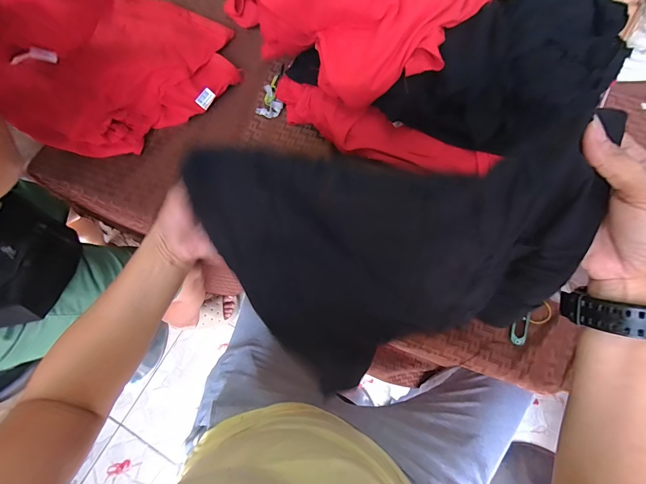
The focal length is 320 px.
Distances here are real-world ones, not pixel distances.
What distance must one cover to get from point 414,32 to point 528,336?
0.456m

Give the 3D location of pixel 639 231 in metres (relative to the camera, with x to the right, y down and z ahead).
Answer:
(0.218, -0.007, 0.218)

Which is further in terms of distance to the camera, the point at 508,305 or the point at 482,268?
the point at 508,305

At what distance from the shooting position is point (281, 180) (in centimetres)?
26.7

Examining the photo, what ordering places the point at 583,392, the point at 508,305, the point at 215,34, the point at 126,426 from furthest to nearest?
the point at 126,426
the point at 215,34
the point at 508,305
the point at 583,392

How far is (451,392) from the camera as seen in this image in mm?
562

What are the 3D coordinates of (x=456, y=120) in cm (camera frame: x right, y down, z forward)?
(20.7, -18.8, 48.9)

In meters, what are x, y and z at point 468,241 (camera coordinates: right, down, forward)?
(0.119, 0.000, 0.258)

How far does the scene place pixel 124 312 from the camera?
32.4cm

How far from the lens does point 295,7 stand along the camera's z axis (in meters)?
0.450

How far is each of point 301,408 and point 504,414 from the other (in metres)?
0.343

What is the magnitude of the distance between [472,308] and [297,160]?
0.243 metres

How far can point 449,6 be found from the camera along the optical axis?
1.473ft

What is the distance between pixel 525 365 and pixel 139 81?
775 millimetres

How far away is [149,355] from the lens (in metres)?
1.137

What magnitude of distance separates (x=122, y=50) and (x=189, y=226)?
49.6 centimetres

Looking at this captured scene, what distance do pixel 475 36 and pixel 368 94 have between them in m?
0.170

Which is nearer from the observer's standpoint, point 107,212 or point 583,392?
point 583,392

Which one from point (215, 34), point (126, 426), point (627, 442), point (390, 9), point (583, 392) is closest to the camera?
point (627, 442)

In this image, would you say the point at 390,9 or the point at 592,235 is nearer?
the point at 592,235

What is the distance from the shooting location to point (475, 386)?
1.848 ft

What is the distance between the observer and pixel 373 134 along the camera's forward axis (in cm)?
51.7

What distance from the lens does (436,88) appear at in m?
0.471
